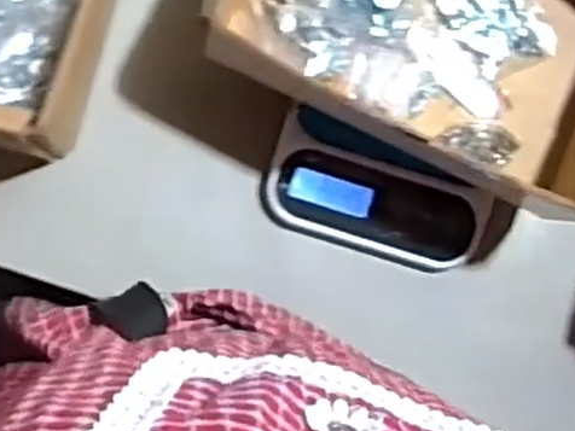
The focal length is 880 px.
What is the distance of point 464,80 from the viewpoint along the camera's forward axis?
0.555 m

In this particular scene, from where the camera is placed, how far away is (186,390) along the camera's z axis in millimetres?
302

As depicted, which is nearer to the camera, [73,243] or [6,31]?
[6,31]

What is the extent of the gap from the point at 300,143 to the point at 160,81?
9.9 centimetres

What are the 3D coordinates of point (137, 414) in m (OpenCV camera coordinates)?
(-0.045, 0.059, 0.270)

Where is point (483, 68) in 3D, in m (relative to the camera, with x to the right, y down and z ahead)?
(0.127, -0.095, 0.555)

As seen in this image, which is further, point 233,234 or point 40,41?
point 233,234

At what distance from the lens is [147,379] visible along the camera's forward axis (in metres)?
0.295

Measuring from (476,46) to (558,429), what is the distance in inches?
10.62

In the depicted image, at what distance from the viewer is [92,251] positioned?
0.578 metres

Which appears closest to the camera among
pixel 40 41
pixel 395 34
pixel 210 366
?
pixel 210 366

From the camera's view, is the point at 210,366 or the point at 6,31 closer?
the point at 210,366

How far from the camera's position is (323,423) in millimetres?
306

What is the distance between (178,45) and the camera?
0.563m

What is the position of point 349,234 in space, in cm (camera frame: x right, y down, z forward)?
(4.2, 1.2, 59.0)

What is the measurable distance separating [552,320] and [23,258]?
0.356 m

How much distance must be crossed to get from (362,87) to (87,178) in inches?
7.36

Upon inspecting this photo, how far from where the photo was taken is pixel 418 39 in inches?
21.40

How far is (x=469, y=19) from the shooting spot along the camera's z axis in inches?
21.73

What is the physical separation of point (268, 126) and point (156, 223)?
0.098m

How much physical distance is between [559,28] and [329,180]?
18.5 centimetres

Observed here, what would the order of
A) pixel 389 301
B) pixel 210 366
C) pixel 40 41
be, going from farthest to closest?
1. pixel 389 301
2. pixel 40 41
3. pixel 210 366

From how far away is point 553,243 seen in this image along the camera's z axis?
0.603 meters
